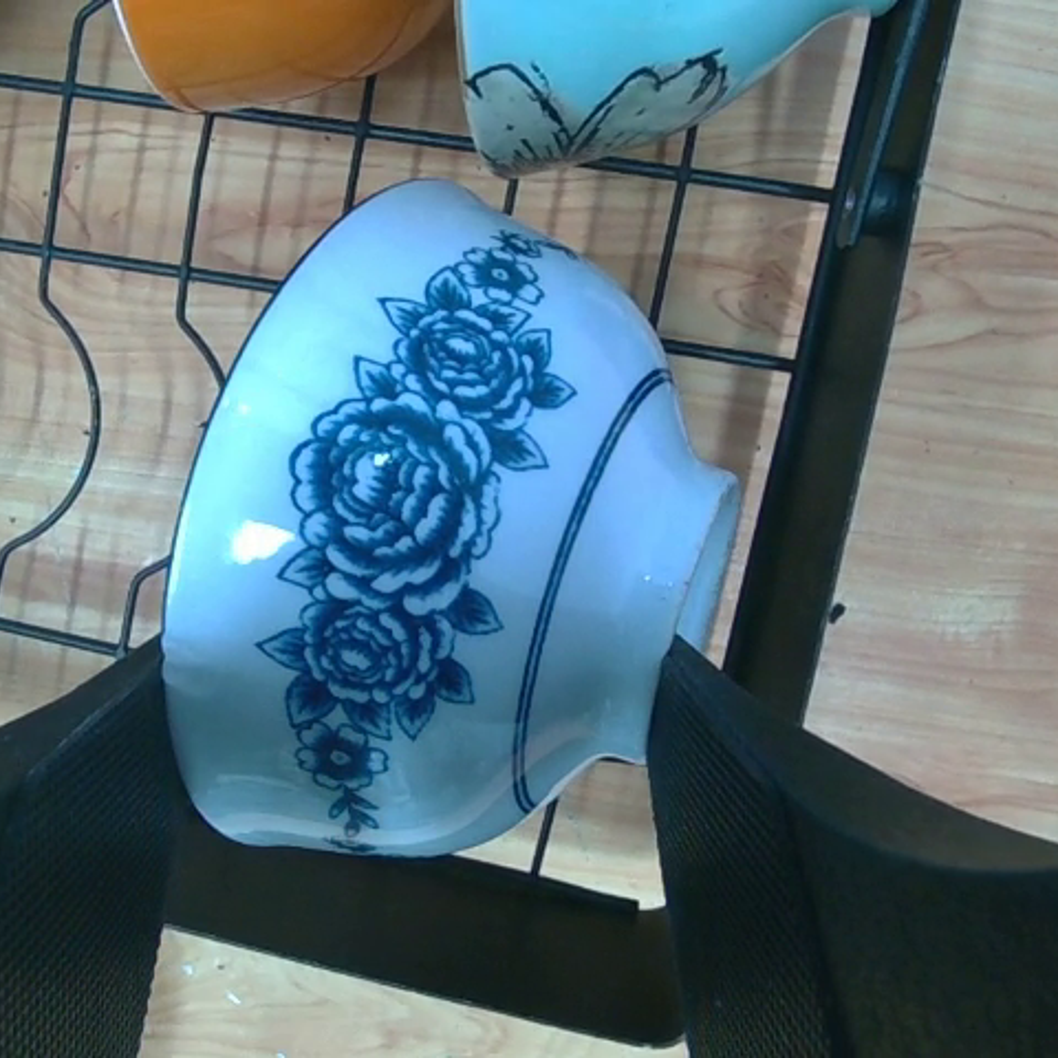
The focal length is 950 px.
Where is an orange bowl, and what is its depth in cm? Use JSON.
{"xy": [228, 54], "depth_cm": 15.7}
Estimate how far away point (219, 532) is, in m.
0.114
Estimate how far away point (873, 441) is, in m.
0.221
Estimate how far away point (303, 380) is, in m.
0.115
